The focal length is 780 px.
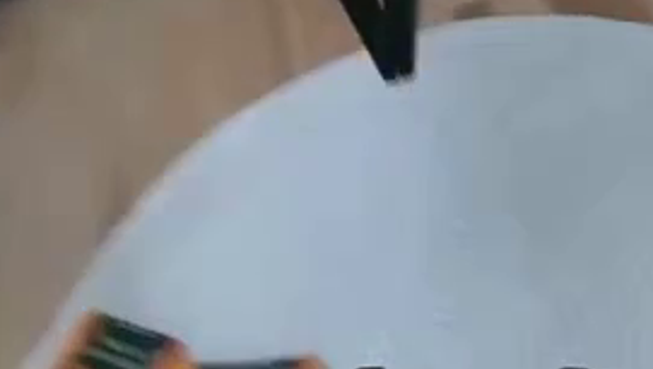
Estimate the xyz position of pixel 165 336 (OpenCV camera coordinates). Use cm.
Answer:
(-6.8, 6.5, 33.5)

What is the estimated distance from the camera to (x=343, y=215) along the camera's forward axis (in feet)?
1.124

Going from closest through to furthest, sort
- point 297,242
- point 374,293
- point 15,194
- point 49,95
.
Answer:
point 374,293
point 297,242
point 15,194
point 49,95

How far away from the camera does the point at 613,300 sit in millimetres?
266

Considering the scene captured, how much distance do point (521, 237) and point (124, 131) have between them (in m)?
0.246

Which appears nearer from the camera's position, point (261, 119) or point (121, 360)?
point (121, 360)

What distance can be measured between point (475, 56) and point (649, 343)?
17.2 cm

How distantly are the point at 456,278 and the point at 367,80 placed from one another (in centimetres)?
13.3

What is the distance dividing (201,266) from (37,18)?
11.95 inches

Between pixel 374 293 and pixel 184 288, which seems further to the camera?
pixel 184 288

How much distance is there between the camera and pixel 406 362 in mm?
283

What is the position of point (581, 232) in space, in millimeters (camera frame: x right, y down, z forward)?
(97, 18, 289)

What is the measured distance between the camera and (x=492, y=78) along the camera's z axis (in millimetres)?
362

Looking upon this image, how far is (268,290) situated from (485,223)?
0.095 metres

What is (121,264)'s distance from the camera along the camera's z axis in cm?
37.9

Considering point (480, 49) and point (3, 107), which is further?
point (3, 107)

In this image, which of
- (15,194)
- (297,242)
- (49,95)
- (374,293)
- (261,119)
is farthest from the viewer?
(49,95)

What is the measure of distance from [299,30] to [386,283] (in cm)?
18.9

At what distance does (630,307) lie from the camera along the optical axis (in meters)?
0.262

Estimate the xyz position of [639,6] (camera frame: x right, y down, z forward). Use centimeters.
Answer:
(14.5, -8.2, 35.7)

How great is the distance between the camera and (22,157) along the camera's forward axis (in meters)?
0.474

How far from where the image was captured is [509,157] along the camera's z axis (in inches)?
12.87

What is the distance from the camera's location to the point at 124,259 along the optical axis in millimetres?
381
